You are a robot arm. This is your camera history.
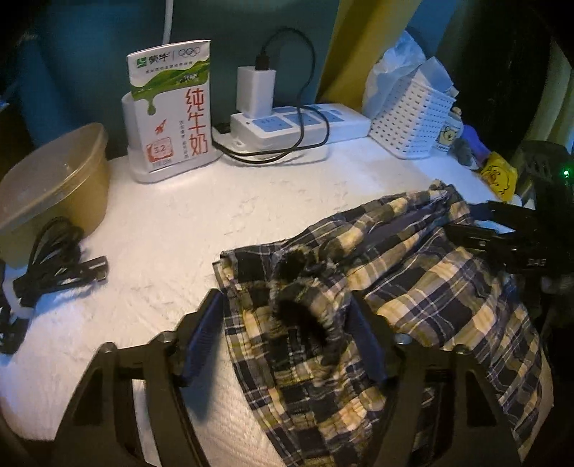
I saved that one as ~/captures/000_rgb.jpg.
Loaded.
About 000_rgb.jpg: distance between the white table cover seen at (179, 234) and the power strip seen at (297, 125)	163 mm
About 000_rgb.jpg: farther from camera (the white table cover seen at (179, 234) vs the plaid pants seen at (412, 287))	the white table cover
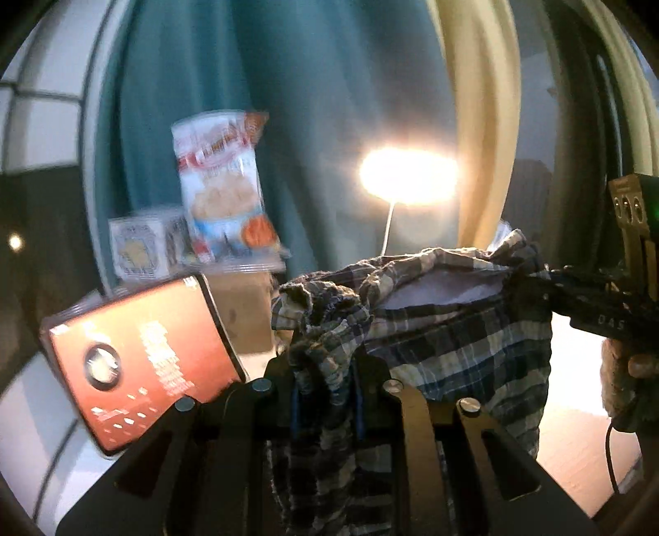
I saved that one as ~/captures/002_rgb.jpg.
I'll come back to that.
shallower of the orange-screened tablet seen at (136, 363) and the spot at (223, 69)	the orange-screened tablet seen at (136, 363)
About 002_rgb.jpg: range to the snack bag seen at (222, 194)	392 mm
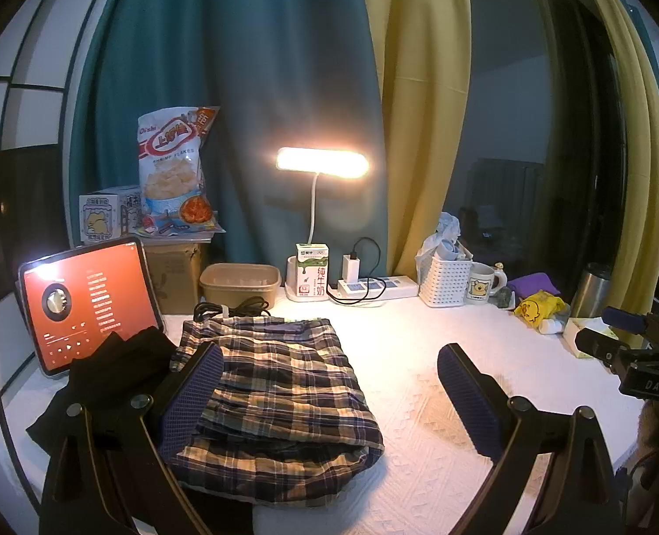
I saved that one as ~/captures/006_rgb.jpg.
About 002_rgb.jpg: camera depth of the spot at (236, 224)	401 mm
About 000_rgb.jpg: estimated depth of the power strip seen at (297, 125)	215 mm
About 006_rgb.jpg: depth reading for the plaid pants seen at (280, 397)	276 mm
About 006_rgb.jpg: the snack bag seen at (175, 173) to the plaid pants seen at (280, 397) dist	458 mm
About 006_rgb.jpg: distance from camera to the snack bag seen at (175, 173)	455 mm
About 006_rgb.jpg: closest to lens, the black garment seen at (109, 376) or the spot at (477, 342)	the black garment seen at (109, 376)
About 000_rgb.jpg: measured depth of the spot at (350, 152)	243 mm
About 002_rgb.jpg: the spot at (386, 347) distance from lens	119 mm
